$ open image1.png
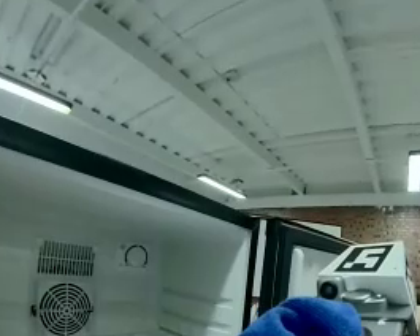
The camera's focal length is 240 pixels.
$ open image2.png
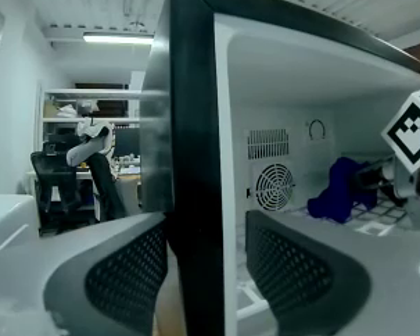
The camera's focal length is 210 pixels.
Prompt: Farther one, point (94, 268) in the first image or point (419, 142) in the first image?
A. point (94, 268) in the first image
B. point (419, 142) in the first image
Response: B. point (419, 142) in the first image

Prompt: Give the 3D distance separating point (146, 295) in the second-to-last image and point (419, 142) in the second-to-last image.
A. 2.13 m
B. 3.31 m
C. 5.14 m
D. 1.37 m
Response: B. 3.31 m

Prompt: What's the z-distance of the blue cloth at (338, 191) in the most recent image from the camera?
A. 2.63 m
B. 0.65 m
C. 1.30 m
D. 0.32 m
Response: D. 0.32 m

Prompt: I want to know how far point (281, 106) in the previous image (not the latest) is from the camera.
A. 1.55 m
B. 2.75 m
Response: B. 2.75 m

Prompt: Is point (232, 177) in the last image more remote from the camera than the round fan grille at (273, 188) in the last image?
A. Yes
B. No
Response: B. No

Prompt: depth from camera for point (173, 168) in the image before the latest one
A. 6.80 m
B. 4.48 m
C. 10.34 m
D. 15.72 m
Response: B. 4.48 m

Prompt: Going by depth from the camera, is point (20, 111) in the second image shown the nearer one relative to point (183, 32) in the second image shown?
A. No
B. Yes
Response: A. No

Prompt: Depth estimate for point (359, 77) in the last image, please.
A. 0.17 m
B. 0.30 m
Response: A. 0.17 m

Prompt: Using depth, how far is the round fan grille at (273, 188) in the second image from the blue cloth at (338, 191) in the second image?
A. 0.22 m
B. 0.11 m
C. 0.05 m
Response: B. 0.11 m

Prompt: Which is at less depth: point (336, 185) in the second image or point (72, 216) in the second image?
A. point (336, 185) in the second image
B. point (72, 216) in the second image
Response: A. point (336, 185) in the second image

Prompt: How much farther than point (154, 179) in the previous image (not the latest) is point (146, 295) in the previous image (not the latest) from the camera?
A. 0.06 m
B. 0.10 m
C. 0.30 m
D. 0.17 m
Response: D. 0.17 m

